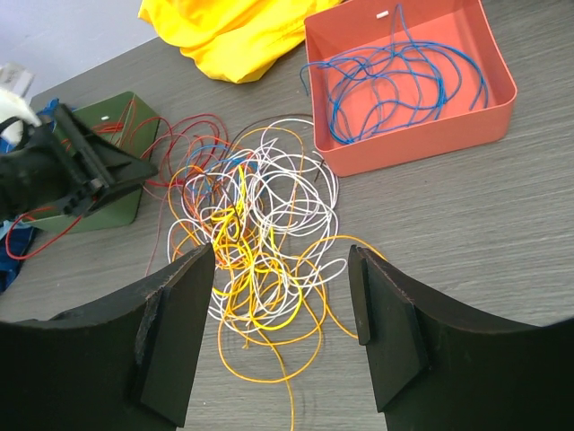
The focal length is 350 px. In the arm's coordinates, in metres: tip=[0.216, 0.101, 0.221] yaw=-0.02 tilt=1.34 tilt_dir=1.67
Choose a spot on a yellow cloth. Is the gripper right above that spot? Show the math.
Yellow cloth: at (234, 39)
Spot straight below the gripper: (383, 323)
Error right in the image ≈ -0.156 m
Error up in the image ≈ 0.388 m
Image right, in the arm's axes = (cos(yaw), sin(yaw)) = (cos(-0.02), sin(-0.02)) = (1.000, -0.020)
Image up, in the arm's axes = (-sin(yaw), cos(yaw)) = (0.020, 1.000)
Move = error right × image right + error up × image up = -0.156 × (1.000, -0.020) + 0.388 × (0.020, 1.000) = (-0.148, 0.391) m
Goal = tip + move = (0.216, 0.101) + (-0.148, 0.391) = (0.068, 0.492) m
Length of the move = √((-0.148)² + 0.391²) = 0.418 m
Lined up (within 0.02 m)? 0.418 ≥ 0.02, so no
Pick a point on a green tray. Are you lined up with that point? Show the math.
Green tray: at (120, 213)
Spot straight below the gripper: (383, 323)
Error right in the image ≈ -0.341 m
Error up in the image ≈ 0.161 m
Image right, in the arm's axes = (cos(yaw), sin(yaw)) = (cos(-0.02), sin(-0.02)) = (1.000, -0.020)
Image up, in the arm's axes = (-sin(yaw), cos(yaw)) = (0.020, 1.000)
Move = error right × image right + error up × image up = -0.341 × (1.000, -0.020) + 0.161 × (0.020, 1.000) = (-0.338, 0.168) m
Goal = tip + move = (0.216, 0.101) + (-0.338, 0.168) = (-0.122, 0.269) m
Length of the move = √((-0.338)² + 0.168²) = 0.377 m
Lined up (within 0.02 m)? 0.377 ≥ 0.02, so no
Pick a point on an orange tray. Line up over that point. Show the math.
Orange tray: at (455, 22)
Spot straight below the gripper: (383, 323)
Error right in the image ≈ 0.121 m
Error up in the image ≈ 0.337 m
Image right, in the arm's axes = (cos(yaw), sin(yaw)) = (cos(-0.02), sin(-0.02)) = (1.000, -0.020)
Image up, in the arm's axes = (-sin(yaw), cos(yaw)) = (0.020, 1.000)
Move = error right × image right + error up × image up = 0.121 × (1.000, -0.020) + 0.337 × (0.020, 1.000) = (0.128, 0.335) m
Goal = tip + move = (0.216, 0.101) + (0.128, 0.335) = (0.344, 0.436) m
Length of the move = √(0.128² + 0.335²) = 0.359 m
Lined up already (within 0.02 m)? 0.359 ≥ 0.02, so no
